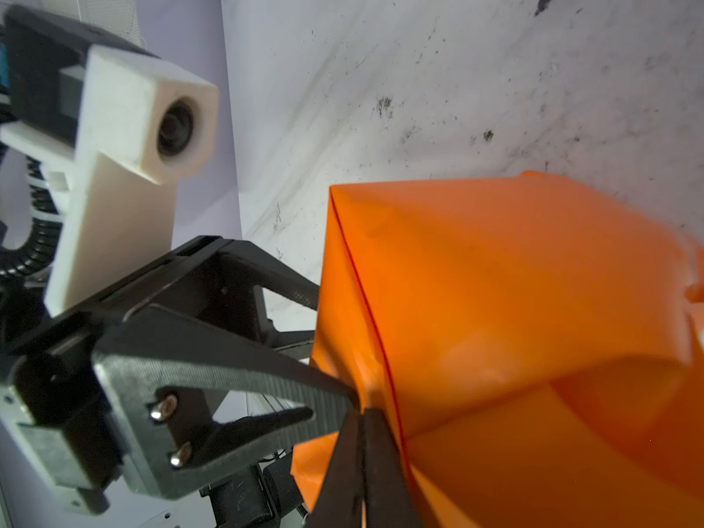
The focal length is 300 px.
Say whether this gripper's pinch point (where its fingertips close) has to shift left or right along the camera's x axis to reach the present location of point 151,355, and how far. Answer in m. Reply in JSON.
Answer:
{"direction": "left", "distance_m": 0.062}

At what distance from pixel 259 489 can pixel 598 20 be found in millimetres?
488

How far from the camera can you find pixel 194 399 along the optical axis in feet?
0.365

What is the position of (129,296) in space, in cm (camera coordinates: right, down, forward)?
(-7.9, 1.1, 10.9)

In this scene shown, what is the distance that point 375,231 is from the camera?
85 millimetres

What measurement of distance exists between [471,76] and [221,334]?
194 millimetres

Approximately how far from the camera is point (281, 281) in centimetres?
14.4

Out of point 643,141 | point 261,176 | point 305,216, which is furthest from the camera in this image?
point 261,176

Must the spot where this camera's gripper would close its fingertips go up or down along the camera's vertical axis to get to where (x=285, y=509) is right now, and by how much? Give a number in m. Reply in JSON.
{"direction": "down", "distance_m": 0.236}

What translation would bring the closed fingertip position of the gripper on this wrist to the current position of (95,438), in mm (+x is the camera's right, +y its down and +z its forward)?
(-85, 5, 5)

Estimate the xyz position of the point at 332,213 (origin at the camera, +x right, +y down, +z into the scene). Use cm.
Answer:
(-0.6, -1.5, 9.5)

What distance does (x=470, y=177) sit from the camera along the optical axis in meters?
0.191

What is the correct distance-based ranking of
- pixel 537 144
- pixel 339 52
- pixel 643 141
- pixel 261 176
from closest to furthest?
pixel 643 141 < pixel 537 144 < pixel 339 52 < pixel 261 176

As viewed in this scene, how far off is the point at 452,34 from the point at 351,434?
0.725 feet

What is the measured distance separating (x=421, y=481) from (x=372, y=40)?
28.1 centimetres

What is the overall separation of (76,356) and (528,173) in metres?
0.210

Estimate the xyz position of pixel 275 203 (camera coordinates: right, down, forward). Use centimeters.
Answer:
(-11.4, -8.4, 44.3)

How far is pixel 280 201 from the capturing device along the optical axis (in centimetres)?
42.5

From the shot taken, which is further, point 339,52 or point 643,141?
point 339,52

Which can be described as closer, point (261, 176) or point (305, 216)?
point (305, 216)

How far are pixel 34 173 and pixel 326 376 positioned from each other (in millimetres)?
116

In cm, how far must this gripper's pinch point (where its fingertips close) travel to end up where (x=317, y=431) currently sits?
1.7

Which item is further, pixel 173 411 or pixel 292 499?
pixel 292 499

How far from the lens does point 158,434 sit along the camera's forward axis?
0.101 meters

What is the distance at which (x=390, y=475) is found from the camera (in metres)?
0.068

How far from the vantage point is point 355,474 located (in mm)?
70

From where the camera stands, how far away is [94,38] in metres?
0.081
